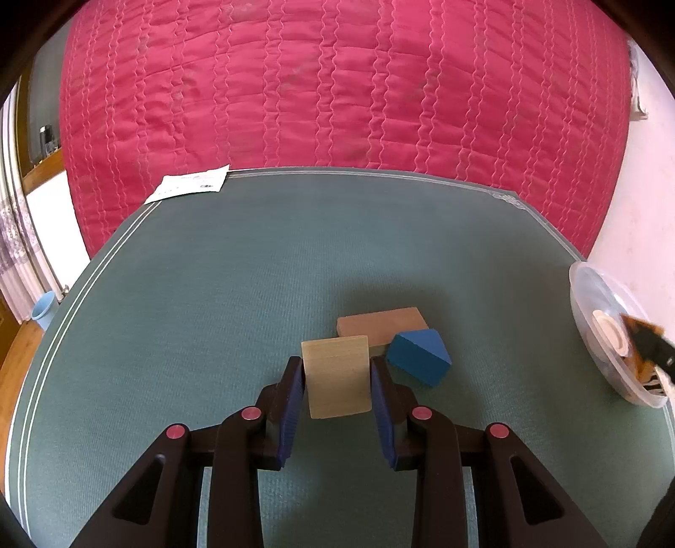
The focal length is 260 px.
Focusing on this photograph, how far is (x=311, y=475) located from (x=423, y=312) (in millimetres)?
145

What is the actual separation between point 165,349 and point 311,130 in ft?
1.438

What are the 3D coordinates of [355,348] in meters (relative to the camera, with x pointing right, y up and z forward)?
(0.007, -0.023, 0.112)

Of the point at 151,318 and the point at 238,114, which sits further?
the point at 238,114

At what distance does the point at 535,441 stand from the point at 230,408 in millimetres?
201

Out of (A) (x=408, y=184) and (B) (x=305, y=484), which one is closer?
(B) (x=305, y=484)

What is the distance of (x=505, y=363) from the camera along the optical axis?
6.52 inches

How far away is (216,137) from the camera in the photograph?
15.62 inches

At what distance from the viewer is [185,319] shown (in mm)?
177

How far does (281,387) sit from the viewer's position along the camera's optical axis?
89mm

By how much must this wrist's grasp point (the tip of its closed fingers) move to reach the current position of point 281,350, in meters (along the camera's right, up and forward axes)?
(-0.038, -0.001, 0.036)

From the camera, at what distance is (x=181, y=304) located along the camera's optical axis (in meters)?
0.188

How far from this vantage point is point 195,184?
36.4cm

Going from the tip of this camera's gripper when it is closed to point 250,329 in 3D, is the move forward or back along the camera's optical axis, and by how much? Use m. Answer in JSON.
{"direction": "forward", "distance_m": 0.047}

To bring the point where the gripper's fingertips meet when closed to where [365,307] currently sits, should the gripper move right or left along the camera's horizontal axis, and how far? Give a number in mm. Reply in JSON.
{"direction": "right", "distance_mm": 21}

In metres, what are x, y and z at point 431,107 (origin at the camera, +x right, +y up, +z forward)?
(0.180, 0.367, 0.385)

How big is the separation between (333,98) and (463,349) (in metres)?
0.459

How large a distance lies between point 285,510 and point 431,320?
0.165 m

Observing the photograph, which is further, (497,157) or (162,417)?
(497,157)

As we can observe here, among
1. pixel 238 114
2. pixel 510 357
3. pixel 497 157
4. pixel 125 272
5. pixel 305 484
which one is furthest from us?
pixel 497 157

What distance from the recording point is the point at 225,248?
0.246m

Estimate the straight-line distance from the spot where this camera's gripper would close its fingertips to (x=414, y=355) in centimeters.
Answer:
4.6

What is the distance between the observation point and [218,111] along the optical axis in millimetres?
364

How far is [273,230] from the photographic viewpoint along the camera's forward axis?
0.273 m

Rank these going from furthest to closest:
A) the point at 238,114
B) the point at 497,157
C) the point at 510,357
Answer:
1. the point at 497,157
2. the point at 238,114
3. the point at 510,357

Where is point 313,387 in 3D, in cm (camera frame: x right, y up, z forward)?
(-1.2, -4.1, 11.2)
